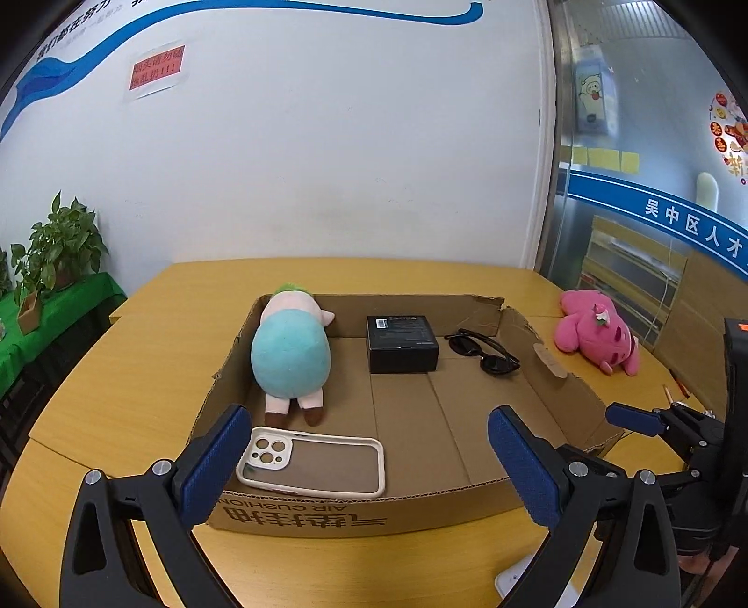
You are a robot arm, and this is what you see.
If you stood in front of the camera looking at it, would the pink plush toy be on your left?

yes

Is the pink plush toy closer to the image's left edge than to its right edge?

no

